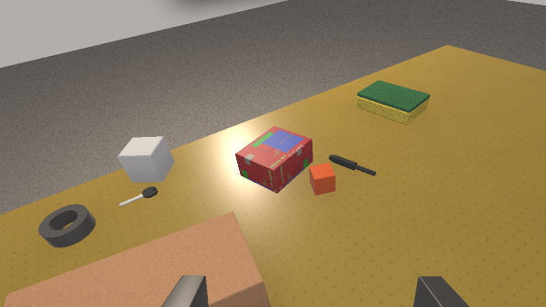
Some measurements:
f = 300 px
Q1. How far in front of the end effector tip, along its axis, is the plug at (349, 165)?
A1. 11.8 in.

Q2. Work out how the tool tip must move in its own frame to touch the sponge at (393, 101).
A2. 6.3 in right, then 2.6 in up, then 16.0 in forward.

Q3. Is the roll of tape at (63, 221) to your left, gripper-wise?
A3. Yes.

